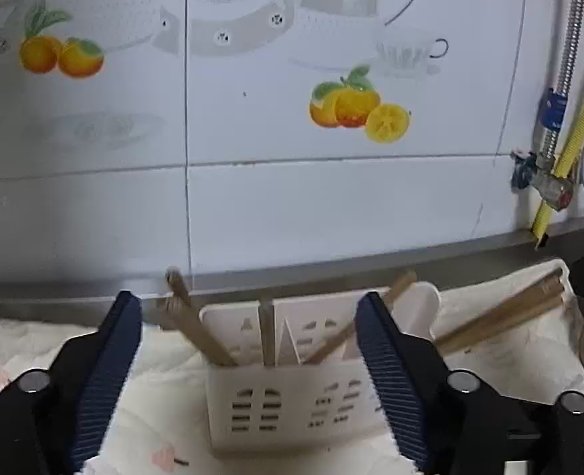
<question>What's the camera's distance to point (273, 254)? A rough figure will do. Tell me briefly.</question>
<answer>Around 15 inches.</answer>
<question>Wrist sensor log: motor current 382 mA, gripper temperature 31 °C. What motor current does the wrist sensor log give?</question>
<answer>The motor current is 382 mA.</answer>
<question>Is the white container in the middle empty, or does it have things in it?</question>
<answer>It has things in it</answer>
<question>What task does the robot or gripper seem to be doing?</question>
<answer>Handling utensils at a holder</answer>
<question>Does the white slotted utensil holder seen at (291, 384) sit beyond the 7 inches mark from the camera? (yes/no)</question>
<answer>Yes.</answer>
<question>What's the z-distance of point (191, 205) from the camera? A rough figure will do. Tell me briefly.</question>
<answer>13 inches.</answer>
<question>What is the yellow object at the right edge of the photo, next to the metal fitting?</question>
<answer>A yellow pipe or hose</answer>
